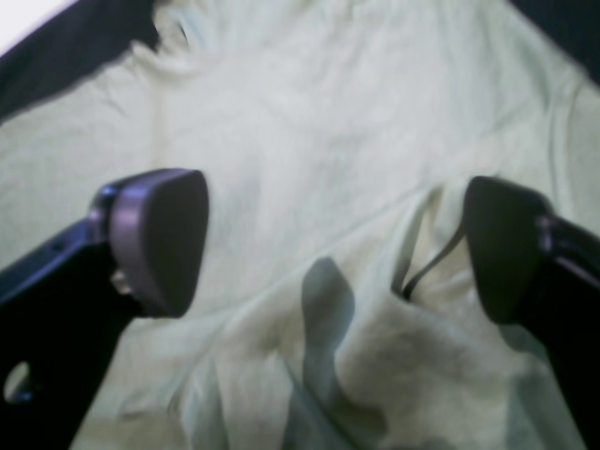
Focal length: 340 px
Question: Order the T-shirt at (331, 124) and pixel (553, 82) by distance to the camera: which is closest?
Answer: pixel (553, 82)

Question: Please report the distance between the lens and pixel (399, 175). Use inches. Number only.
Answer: 8

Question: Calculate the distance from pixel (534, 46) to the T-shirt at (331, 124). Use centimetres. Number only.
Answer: 13

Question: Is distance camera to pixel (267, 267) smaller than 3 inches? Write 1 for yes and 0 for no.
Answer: 0

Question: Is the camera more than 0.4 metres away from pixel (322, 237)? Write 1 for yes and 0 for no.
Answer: 0

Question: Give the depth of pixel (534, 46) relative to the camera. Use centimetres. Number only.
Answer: 18

